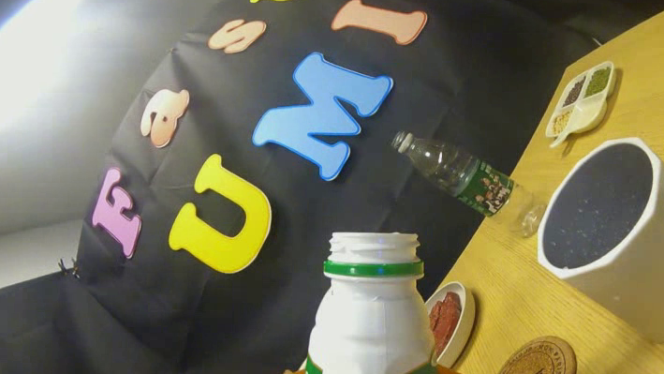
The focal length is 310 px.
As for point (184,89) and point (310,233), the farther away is point (184,89).
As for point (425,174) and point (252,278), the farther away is point (252,278).
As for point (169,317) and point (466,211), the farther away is point (169,317).
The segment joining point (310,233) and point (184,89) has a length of 772 millimetres.
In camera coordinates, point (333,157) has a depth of 798 millimetres.
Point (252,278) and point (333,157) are 431 millimetres apart.
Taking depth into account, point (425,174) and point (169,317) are 943 millimetres apart.
